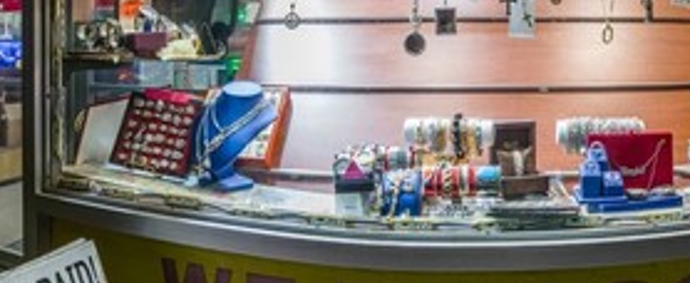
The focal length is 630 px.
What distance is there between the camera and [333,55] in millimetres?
2326

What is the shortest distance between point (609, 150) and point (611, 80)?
61 cm

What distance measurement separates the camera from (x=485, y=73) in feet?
7.41

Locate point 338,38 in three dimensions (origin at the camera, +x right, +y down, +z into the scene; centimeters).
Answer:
(-2, -39, 233)

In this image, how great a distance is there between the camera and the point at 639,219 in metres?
1.67

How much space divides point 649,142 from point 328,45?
114cm

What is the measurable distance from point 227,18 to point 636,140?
6.99 feet

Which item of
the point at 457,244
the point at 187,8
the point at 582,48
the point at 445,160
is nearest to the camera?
the point at 457,244

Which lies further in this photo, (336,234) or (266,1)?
(266,1)

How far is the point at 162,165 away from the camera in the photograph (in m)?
2.02

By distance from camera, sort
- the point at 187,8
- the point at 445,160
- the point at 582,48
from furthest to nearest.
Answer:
the point at 187,8, the point at 582,48, the point at 445,160

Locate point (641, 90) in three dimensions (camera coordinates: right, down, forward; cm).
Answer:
(112, -20, 233)

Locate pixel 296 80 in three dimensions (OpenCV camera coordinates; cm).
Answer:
(-18, -24, 236)

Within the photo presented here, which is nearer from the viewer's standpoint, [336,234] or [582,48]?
[336,234]

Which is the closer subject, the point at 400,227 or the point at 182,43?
the point at 400,227

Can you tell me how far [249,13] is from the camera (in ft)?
9.02

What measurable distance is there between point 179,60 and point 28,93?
0.75 meters

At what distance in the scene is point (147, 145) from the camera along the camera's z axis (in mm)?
2061

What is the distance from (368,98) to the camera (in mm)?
2272

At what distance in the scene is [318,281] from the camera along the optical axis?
1.71 m

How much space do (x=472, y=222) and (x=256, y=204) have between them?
0.60 m

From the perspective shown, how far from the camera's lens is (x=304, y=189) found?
2075 millimetres

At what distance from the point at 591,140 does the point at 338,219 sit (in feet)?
2.61
